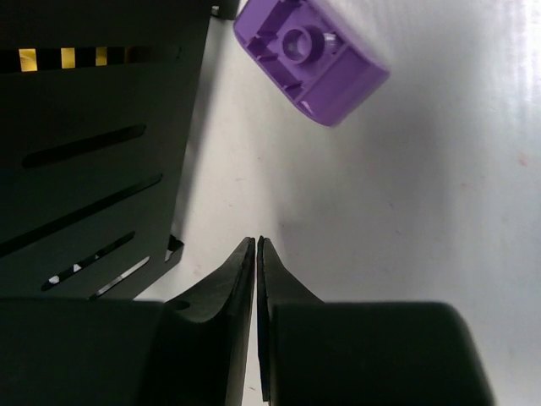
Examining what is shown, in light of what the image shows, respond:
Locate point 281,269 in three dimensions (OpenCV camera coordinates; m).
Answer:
(0.004, 0.020, 0.106)

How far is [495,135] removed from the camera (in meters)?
0.12

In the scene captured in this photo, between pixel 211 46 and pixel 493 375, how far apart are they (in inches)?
8.59

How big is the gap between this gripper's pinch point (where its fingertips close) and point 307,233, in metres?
0.04

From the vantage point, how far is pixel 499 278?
5.71 inches

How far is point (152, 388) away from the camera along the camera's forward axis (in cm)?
3.2

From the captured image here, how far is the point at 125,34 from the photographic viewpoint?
103mm

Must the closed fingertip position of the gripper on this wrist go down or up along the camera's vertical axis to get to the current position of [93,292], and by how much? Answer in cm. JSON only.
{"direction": "down", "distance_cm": 2.6}

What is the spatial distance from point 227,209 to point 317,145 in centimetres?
7.4

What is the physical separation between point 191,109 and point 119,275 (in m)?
0.10

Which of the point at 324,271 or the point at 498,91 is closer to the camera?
the point at 498,91

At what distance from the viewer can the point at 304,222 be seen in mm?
182

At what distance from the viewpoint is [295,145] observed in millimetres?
165

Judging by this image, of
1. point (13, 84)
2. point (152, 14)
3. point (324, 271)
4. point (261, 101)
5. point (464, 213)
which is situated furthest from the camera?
point (324, 271)

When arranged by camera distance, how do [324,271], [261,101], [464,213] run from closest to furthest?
[464,213] < [261,101] < [324,271]

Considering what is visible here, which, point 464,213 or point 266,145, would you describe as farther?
point 266,145

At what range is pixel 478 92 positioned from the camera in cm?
12.1

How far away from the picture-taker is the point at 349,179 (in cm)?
15.9

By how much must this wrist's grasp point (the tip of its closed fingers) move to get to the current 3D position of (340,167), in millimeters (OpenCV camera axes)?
(40, -36, 10)

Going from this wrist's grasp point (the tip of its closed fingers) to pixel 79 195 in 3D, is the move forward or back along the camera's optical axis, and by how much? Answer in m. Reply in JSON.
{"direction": "back", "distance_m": 0.024}

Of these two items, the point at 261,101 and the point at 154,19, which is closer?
the point at 154,19

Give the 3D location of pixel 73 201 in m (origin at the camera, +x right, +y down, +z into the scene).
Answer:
(-0.075, -0.002, 0.124)

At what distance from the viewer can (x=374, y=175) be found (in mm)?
153

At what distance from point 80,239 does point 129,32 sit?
0.278 ft

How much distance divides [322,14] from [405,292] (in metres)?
0.13

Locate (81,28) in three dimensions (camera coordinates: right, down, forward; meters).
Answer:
(-0.052, -0.049, 0.090)

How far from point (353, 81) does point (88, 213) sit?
0.12 meters
